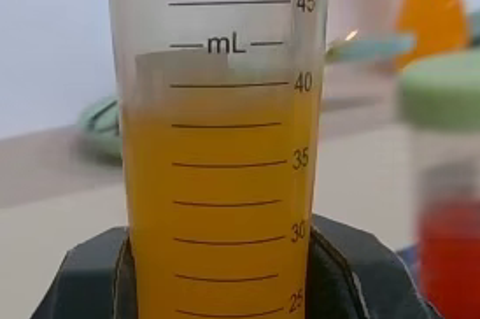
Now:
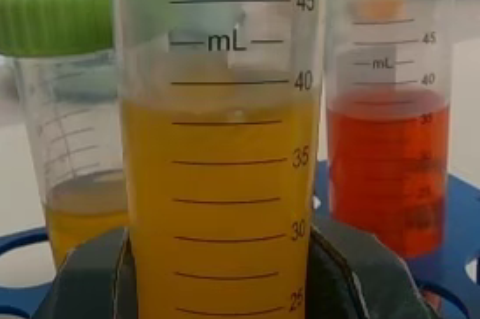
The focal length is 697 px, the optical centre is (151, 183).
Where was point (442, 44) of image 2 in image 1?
out of view
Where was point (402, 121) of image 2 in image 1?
out of view
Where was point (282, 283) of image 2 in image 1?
moved
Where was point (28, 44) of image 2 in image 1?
hidden
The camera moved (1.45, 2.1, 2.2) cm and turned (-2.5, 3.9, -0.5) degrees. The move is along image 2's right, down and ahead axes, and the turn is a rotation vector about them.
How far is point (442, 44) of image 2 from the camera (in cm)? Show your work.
Same point in image 1: out of view, so can't triangulate
Depth by eye ≈ 15.3 cm
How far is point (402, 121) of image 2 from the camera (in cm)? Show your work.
Same point in image 1: out of view, so can't triangulate
Depth by eye ≈ 15.8 cm
